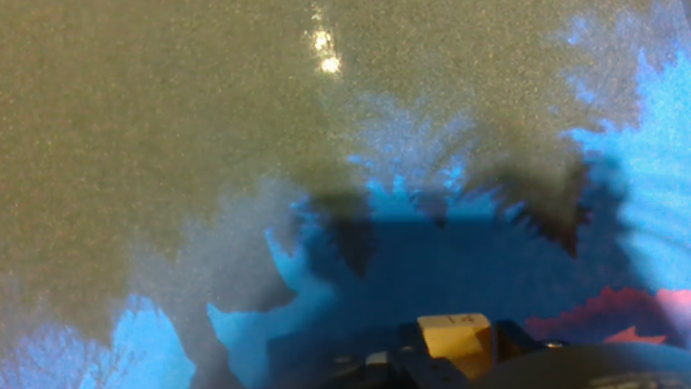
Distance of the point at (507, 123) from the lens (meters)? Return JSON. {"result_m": 0.242}
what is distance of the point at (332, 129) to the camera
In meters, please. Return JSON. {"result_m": 0.238}
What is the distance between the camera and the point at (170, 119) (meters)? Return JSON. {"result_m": 0.233}
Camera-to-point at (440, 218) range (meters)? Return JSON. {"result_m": 0.244}
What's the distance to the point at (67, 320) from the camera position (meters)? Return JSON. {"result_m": 0.240}
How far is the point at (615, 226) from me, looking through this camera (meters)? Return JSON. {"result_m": 0.249}
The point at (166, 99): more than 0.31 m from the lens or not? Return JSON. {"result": false}
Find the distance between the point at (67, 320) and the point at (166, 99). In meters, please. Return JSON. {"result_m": 0.097}
